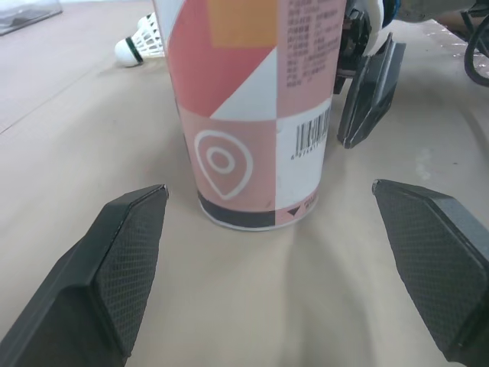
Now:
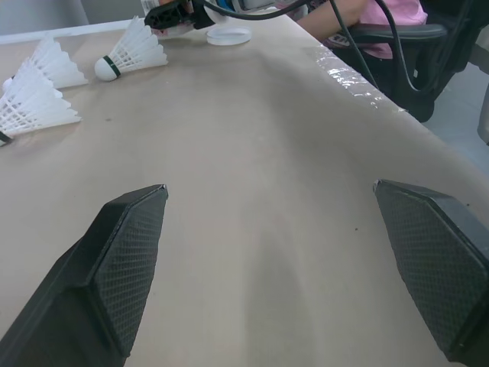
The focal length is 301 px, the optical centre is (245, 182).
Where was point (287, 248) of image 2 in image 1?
[376, 170]
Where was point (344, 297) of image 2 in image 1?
hidden
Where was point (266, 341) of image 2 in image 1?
[349, 226]
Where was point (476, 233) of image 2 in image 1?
on the gripper
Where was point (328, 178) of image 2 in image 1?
[425, 127]
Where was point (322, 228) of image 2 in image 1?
[413, 161]
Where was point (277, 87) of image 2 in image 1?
hidden
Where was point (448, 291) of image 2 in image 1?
on the gripper
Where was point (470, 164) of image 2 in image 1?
out of view
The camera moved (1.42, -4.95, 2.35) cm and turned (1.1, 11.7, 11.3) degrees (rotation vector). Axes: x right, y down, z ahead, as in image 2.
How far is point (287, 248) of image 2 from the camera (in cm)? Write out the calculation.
Match in image 1: (376, 170)
Lens distortion: small
Corrected for the turn = (376, 170) rotated by (-1.1, -11.7, -11.3) degrees = (304, 158)
Disparity in y = 158 − 248 = -90 px
Pixels from centre = 158 − 182 = -24 px
Depth = (focal length × move down − pixels from centre × move ahead) / disparity = (301 × (-4.95) − (-24) × 2.35) / (-90) = (-1489.95 − (-56.4)) / (-90) = -1433.55 / (-90) = 15.9 cm
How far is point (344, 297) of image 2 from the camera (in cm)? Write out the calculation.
Match in image 1: hidden, so can't triangulate
Depth ≈ 13.4 cm
